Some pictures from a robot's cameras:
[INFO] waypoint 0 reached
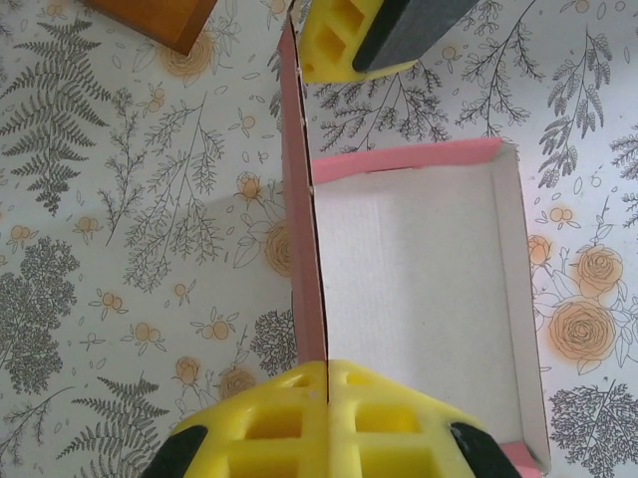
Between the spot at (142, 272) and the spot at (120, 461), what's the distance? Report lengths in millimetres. 140mm
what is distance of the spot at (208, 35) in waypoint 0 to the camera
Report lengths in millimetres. 293mm
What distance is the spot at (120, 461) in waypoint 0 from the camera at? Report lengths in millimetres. 283mm
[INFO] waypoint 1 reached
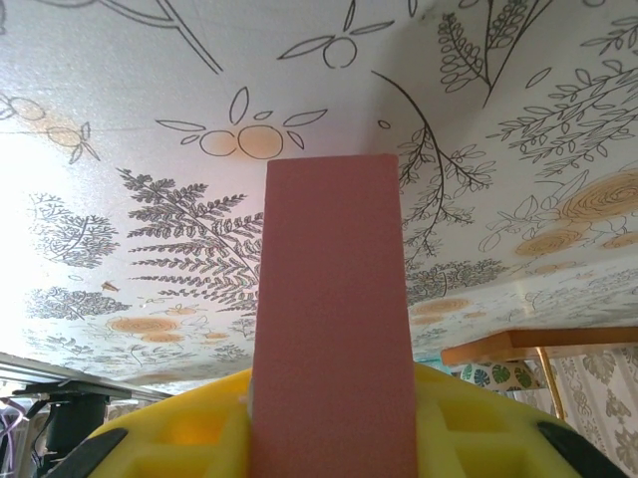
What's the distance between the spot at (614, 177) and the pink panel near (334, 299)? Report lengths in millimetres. 112mm
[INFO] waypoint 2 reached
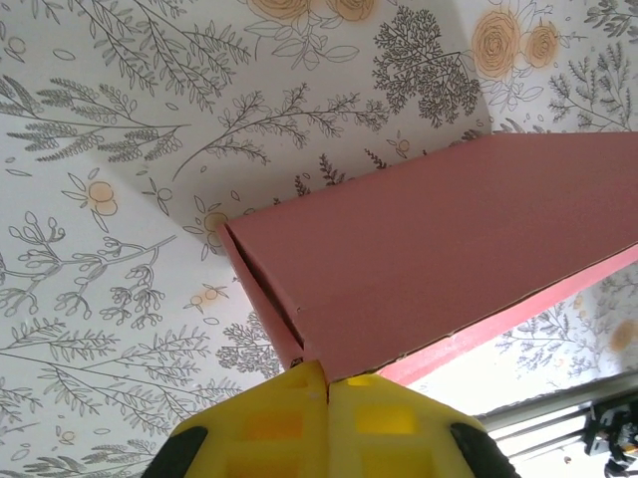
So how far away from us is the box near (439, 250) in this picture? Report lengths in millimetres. 125mm
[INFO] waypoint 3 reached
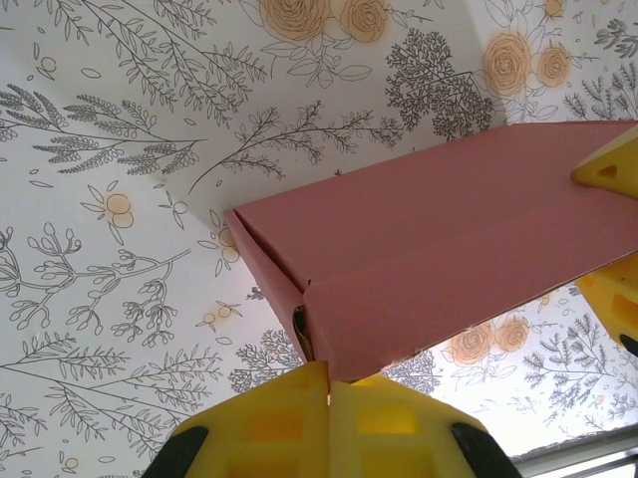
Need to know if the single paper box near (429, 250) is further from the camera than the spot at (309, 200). No
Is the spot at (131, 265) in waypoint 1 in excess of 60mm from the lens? Yes
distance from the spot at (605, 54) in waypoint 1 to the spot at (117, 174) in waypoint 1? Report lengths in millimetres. 115mm
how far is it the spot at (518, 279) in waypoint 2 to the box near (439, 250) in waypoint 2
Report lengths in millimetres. 27mm
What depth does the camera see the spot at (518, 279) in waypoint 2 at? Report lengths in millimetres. 105mm
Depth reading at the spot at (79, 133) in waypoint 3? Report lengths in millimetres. 182mm
